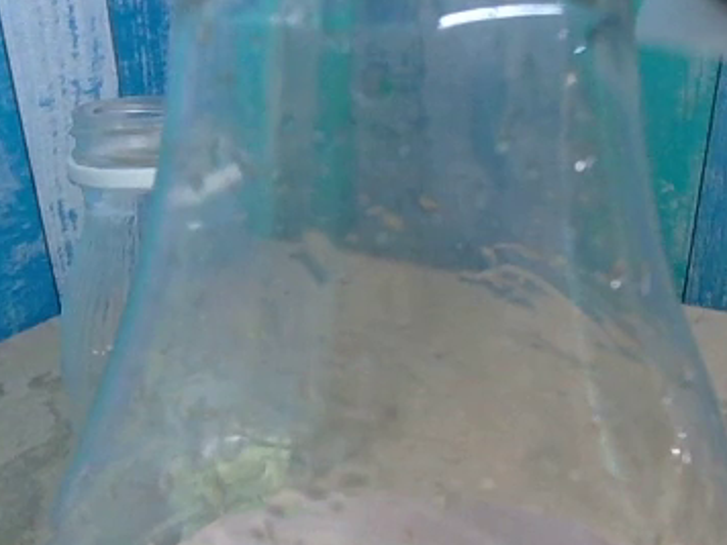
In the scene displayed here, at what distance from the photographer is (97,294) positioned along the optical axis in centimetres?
20.3

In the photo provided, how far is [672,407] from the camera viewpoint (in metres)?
0.45

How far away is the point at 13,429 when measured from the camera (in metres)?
0.44

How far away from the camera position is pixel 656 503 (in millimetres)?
363

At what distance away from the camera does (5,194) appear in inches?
22.14

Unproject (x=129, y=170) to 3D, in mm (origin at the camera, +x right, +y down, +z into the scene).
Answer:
(-55, -24, 193)

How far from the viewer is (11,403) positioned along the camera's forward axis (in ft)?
1.54

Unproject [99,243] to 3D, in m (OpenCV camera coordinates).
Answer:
(-0.065, -0.007, 0.201)

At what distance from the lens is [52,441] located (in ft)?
1.40

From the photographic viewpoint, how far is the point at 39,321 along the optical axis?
597 mm

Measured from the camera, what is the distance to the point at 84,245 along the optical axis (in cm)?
20.5

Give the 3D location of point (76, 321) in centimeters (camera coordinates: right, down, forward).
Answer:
(-7.3, 1.3, 20.7)
